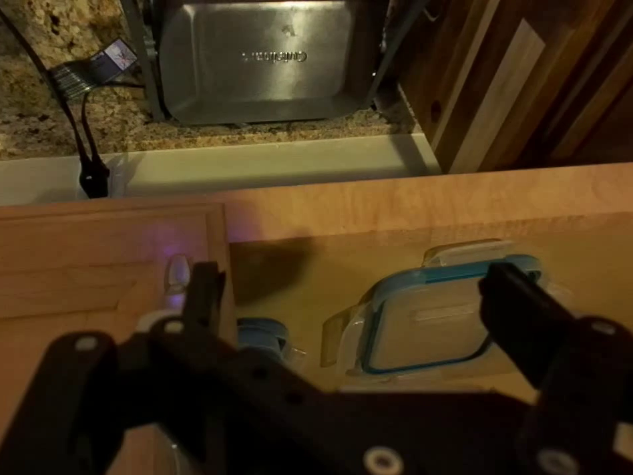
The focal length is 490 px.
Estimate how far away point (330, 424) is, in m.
0.076
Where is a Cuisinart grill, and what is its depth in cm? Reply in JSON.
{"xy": [246, 61], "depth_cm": 60.2}
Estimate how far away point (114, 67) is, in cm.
65.2
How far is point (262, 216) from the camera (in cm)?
29.4
